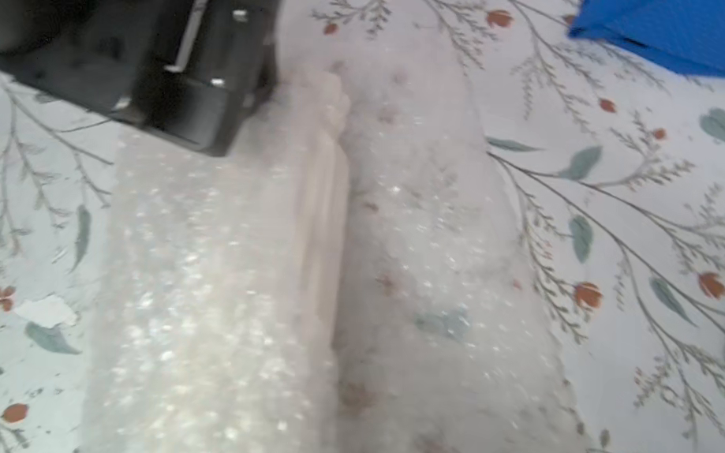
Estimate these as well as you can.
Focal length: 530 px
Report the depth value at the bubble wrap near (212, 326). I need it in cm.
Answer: It's 17.2 cm away.
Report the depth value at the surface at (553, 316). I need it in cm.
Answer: It's 24.5 cm away.
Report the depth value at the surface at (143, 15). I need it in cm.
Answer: It's 14.1 cm away.
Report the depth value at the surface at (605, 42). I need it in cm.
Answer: It's 31.7 cm away.
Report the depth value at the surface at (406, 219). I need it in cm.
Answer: It's 26.5 cm away.
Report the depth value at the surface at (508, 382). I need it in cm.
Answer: It's 23.2 cm away.
